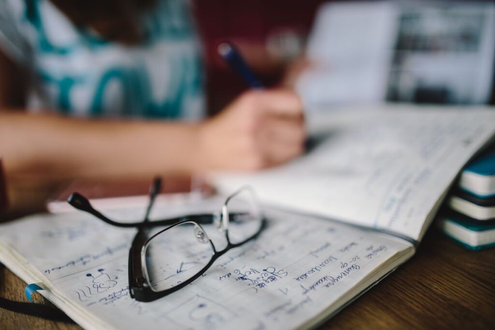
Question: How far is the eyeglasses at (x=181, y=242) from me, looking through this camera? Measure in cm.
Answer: 34.9 cm

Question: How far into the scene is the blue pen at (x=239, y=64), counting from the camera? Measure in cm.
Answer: 47.1 cm

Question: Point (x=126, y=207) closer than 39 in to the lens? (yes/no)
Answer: yes

